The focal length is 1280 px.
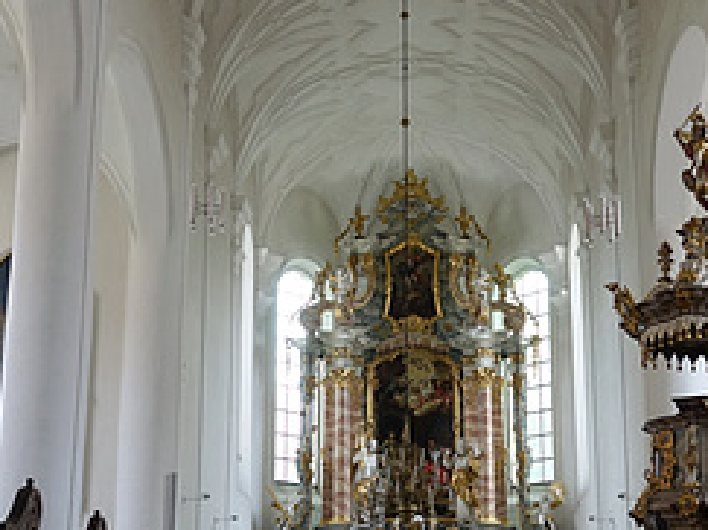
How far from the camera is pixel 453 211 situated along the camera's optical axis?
23.1 m

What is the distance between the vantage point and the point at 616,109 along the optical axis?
14.9 m

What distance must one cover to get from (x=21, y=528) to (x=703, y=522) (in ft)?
18.9

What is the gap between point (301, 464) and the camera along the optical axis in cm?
2126

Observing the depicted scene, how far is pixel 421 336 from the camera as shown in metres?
21.3

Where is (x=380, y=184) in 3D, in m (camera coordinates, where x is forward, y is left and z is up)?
(22.67, -0.46, 1.40)

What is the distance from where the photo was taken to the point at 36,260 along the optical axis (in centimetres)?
922

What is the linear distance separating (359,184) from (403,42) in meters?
5.24

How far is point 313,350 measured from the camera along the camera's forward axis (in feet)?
71.9

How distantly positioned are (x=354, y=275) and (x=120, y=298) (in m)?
5.49

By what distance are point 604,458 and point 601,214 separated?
3.39m

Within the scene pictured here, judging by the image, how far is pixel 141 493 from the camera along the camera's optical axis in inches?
492

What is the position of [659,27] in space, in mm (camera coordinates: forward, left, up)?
(12177, -2873, 2220)

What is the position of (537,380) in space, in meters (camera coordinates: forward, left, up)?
(22.07, -3.18, -2.00)

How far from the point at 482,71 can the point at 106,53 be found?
9162 millimetres

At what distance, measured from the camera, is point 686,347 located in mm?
8997

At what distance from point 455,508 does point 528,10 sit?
324 inches

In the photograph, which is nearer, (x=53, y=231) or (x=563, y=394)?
(x=53, y=231)

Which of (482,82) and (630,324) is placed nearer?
(630,324)

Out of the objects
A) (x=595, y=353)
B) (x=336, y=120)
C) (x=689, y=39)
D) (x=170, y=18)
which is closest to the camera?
(x=689, y=39)

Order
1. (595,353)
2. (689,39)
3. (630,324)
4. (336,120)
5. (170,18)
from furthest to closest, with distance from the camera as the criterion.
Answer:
1. (336,120)
2. (595,353)
3. (170,18)
4. (689,39)
5. (630,324)

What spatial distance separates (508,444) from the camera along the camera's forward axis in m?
21.4

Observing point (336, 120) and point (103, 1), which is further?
point (336, 120)
